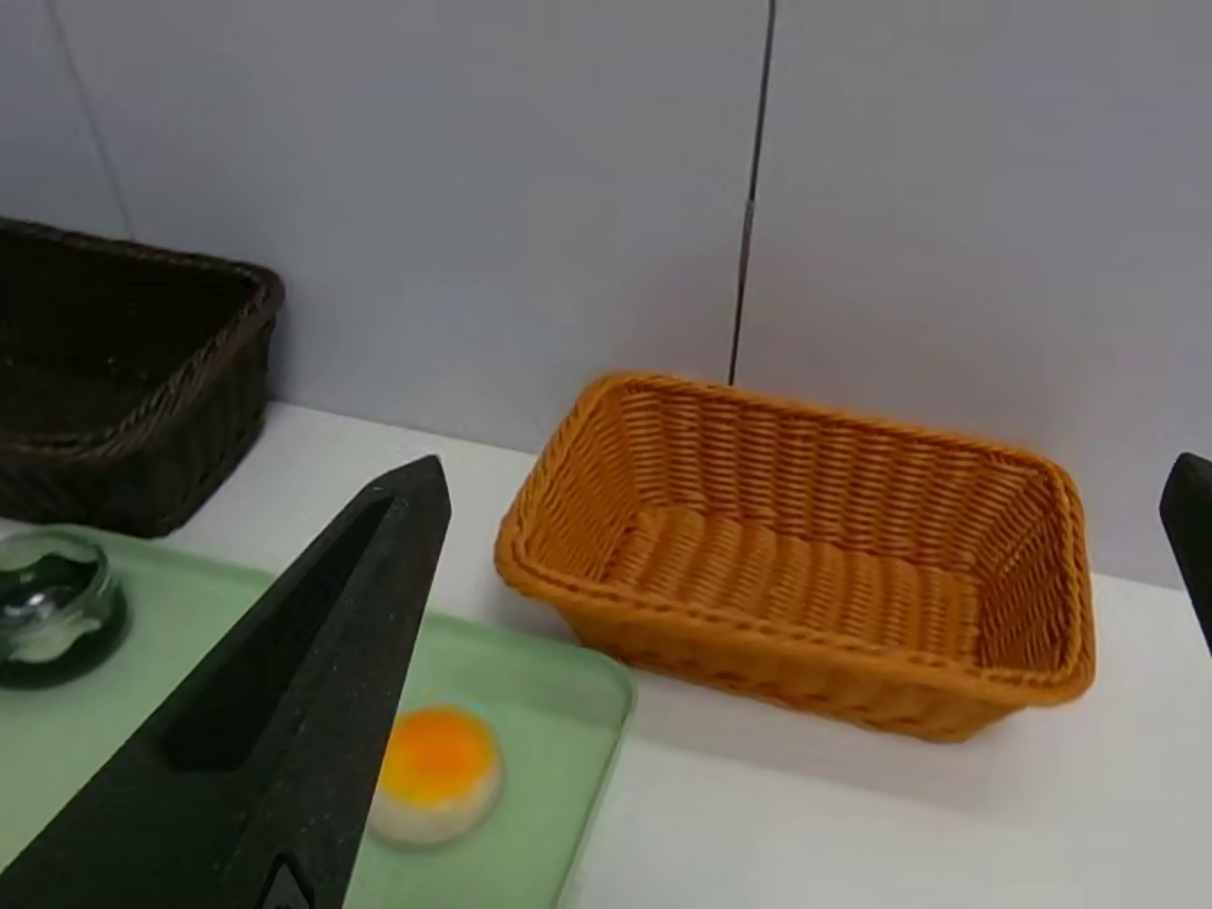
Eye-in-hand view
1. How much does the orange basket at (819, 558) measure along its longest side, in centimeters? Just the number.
28.8
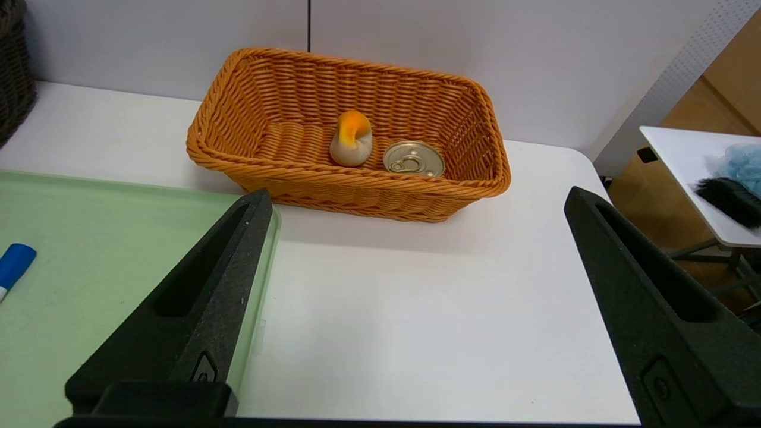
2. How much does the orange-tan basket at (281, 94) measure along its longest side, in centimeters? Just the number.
29.5
